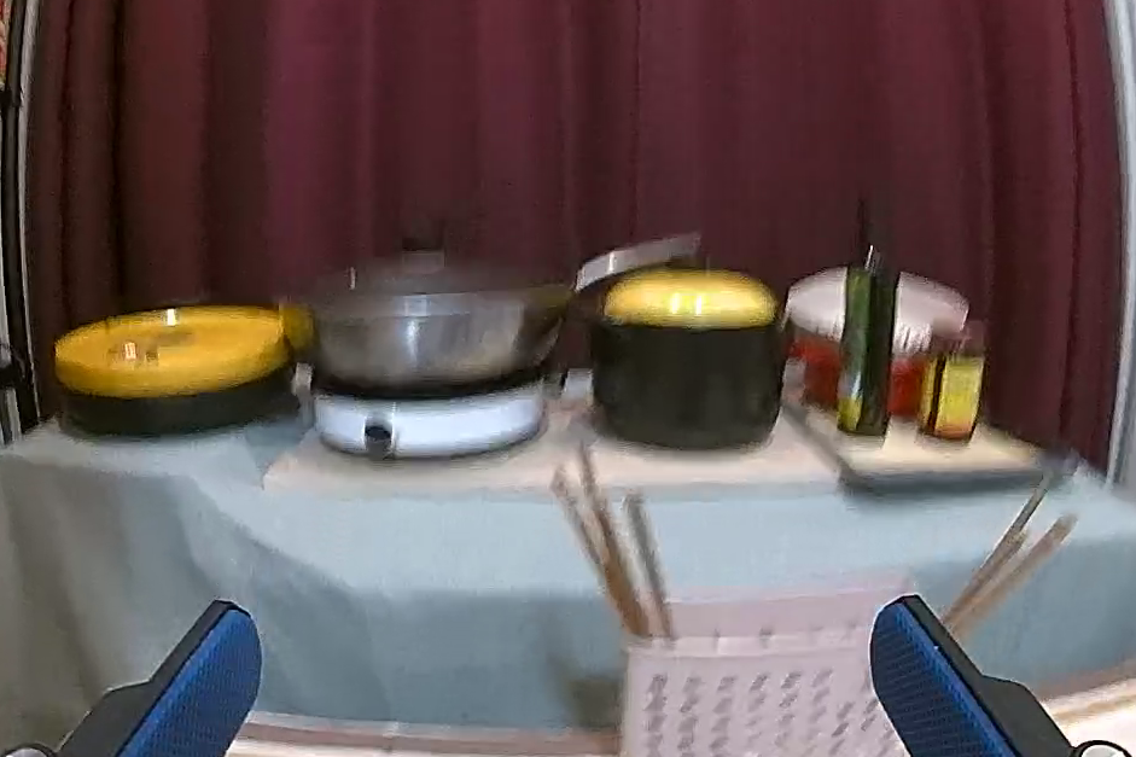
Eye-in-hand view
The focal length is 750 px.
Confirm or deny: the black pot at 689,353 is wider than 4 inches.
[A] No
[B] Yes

[B] Yes

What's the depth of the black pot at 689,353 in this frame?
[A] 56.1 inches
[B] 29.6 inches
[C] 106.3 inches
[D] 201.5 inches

[B] 29.6 inches

